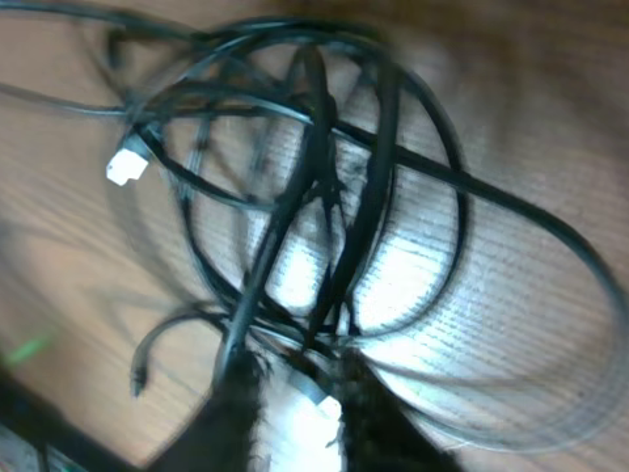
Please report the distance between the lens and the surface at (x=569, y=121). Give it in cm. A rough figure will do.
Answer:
About 14 centimetres
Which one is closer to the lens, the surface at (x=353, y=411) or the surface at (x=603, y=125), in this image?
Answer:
The surface at (x=353, y=411)
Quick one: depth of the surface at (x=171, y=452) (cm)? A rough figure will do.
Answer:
About 6 centimetres
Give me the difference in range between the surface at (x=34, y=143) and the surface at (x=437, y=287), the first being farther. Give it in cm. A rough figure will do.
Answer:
About 6 centimetres
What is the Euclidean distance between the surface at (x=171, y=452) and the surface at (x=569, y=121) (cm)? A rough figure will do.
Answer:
About 15 centimetres
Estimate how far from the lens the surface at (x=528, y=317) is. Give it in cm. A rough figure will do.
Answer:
About 17 centimetres
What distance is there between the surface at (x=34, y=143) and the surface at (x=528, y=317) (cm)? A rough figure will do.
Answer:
About 27 centimetres
